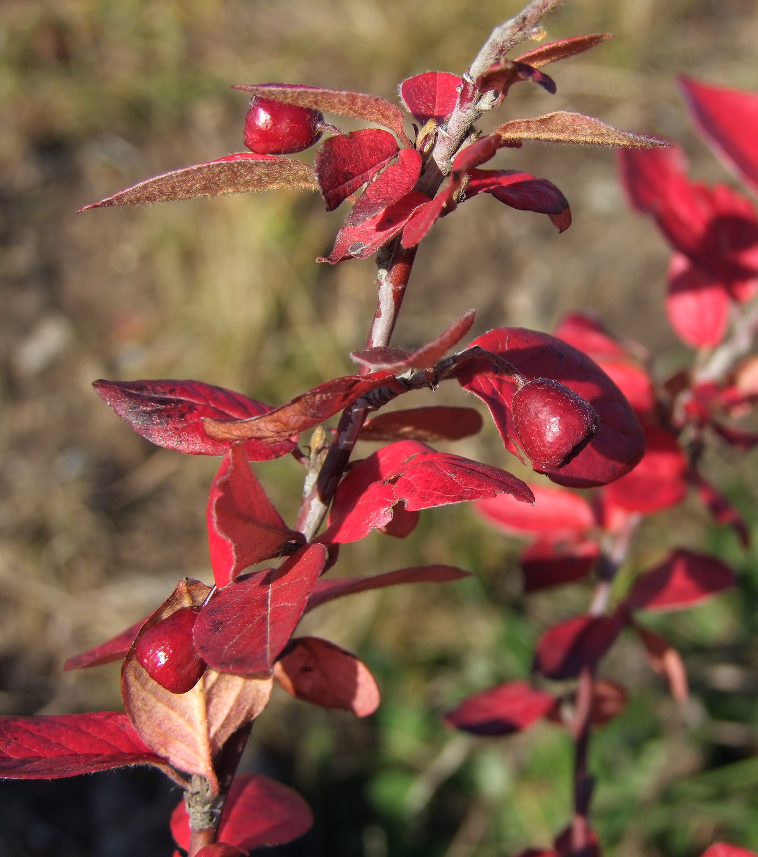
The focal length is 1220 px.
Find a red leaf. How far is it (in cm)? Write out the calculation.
Pixel: (218, 180)
Edge pixels: (81, 208), (310, 167)
Span in the image = √((310 - 81)² + (208 - 167)²) = 233 px
True span ≈ 2.2 cm
Distance from the camera = focal length · true span / span in the image = 1220 · 2.2 / 233 = 11.5 cm
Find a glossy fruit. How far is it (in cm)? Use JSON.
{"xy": [552, 422], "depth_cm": 11.1}
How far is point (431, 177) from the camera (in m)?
0.120
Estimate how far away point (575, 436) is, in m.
0.111
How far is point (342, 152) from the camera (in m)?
0.115
